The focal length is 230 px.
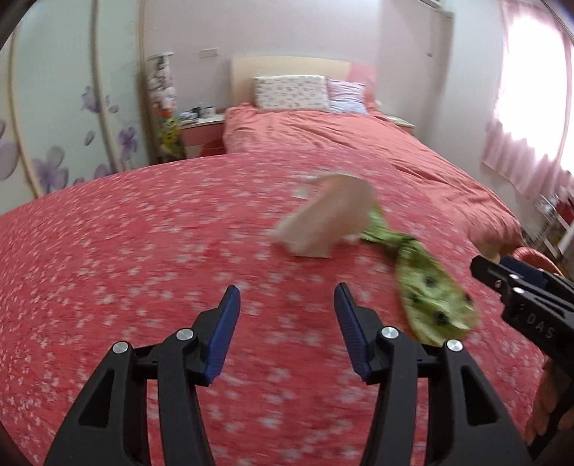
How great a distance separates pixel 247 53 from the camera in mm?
1655

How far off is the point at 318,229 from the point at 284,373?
4.52 inches

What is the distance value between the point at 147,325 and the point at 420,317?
22.6cm

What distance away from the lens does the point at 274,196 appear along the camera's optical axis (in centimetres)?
29.6

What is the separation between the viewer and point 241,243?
0.230 meters

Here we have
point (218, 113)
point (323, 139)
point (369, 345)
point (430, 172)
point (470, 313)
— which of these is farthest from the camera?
point (218, 113)

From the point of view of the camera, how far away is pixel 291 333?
0.159m

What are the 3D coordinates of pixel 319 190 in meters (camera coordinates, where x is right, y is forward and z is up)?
(0.024, 0.170, 0.032)

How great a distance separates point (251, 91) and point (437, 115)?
241.2 cm

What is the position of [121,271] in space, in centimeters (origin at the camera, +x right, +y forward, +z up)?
(-17.2, 19.0, -4.0)

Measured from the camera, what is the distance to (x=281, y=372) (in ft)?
0.448

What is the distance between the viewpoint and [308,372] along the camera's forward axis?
0.136 meters

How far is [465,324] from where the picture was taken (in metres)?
0.148

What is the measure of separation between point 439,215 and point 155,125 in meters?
2.411

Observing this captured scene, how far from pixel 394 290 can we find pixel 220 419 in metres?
0.177

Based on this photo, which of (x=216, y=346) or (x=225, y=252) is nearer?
(x=216, y=346)

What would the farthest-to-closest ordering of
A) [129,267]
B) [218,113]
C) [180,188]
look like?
1. [218,113]
2. [180,188]
3. [129,267]

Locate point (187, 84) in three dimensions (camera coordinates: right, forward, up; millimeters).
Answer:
(-961, 1716, 1428)

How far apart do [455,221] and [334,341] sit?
2.571 feet

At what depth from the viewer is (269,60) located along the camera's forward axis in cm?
169.2

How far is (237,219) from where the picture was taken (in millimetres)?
259

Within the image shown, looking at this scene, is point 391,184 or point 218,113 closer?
point 391,184

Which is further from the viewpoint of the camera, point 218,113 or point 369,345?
point 218,113
